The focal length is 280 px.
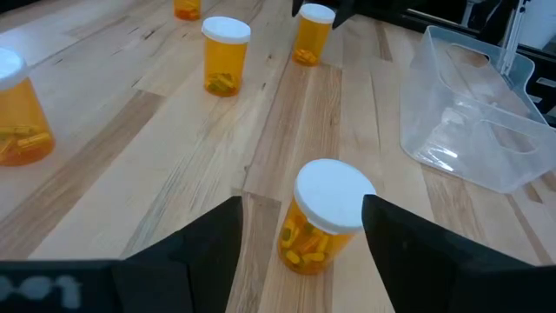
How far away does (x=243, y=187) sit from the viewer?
0.23 meters

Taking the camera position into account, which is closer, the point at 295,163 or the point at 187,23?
the point at 295,163

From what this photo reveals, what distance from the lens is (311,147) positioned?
27.7 cm

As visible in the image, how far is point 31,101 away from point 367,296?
0.26 m

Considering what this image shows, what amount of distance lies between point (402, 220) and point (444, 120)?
0.22m

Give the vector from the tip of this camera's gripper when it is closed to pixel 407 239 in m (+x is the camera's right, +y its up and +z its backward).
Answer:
(0.023, -0.002, 0.036)

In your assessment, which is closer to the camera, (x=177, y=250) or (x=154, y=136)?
(x=177, y=250)

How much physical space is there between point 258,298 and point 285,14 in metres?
0.50

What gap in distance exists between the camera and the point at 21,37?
0.30m

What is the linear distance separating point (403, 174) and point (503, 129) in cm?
9.4

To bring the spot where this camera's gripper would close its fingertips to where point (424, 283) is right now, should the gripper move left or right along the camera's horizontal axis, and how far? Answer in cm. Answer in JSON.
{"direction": "right", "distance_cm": 2.5}

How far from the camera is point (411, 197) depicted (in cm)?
25.9

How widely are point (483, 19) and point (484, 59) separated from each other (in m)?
0.10

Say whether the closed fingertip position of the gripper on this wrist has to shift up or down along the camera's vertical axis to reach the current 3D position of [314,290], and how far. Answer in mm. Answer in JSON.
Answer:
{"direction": "down", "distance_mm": 66}

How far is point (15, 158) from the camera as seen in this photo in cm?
19.4

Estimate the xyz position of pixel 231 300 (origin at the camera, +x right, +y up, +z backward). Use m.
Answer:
(-0.029, -0.085, -0.168)

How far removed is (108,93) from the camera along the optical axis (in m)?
0.27

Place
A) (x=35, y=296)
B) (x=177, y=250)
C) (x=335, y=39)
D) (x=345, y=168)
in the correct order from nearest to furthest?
(x=35, y=296) < (x=177, y=250) < (x=345, y=168) < (x=335, y=39)

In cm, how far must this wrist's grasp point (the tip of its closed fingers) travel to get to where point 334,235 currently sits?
4.6

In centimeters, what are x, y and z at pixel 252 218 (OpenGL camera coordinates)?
(-2.1, -4.4, -20.9)

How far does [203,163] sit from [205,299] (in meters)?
0.17

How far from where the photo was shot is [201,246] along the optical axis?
0.222ft

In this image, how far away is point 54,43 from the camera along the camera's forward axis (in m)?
0.30

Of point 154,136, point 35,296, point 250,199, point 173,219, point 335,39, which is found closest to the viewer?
point 35,296

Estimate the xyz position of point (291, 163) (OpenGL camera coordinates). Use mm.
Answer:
(10, -3, -257)

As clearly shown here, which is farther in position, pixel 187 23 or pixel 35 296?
pixel 187 23

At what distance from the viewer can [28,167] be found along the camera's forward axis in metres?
0.20
